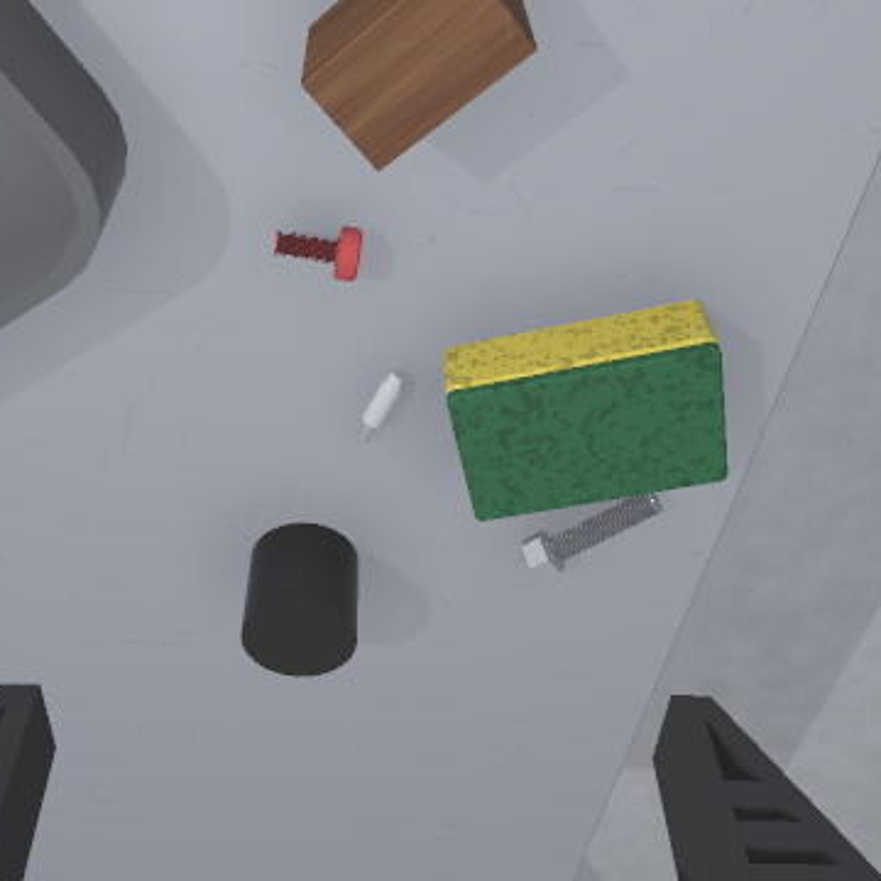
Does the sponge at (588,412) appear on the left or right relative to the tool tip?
right
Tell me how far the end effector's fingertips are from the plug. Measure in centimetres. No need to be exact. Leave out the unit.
30
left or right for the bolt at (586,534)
right
